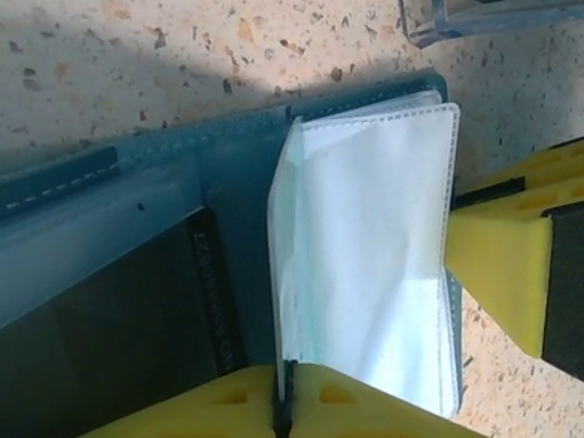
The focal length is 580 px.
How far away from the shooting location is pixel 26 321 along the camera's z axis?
3.54 inches

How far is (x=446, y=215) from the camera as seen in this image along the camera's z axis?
15.3cm

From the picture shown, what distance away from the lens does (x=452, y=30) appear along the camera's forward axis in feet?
0.518

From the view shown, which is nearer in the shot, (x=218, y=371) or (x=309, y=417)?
(x=309, y=417)

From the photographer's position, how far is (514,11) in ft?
0.517

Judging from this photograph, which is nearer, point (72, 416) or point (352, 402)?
point (352, 402)

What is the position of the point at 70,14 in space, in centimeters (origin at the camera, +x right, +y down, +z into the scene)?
(-3.6, -3.4, 9.2)

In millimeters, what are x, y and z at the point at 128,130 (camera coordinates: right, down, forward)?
(-29, -16, 102)

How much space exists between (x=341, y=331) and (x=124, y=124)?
0.231 feet

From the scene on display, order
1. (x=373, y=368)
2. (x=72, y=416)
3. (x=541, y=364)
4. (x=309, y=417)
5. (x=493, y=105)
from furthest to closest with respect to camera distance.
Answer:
(x=541, y=364) → (x=493, y=105) → (x=373, y=368) → (x=72, y=416) → (x=309, y=417)

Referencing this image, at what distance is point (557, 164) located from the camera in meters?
0.162

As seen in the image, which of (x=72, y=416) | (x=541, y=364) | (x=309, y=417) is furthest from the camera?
(x=541, y=364)

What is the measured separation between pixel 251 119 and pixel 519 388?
16.2 centimetres

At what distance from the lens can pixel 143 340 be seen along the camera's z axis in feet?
0.350

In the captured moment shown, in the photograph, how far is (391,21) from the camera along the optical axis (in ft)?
0.468

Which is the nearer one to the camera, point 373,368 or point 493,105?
point 373,368

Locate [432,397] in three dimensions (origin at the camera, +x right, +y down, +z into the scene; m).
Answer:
(0.039, 0.049, 0.164)

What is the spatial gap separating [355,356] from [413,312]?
0.86 inches

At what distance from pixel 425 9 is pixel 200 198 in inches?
3.27

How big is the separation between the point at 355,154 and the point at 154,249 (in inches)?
2.04

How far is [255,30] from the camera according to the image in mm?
116

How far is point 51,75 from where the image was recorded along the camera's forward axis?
92mm
